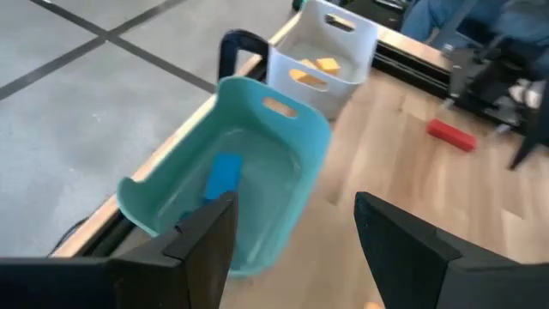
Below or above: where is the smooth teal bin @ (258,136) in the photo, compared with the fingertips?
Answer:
above
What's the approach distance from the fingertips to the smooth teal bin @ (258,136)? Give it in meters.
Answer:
0.264 meters
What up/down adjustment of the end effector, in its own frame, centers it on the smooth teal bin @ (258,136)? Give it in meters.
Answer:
down 0.047 meters
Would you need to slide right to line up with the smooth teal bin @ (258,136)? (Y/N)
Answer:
N
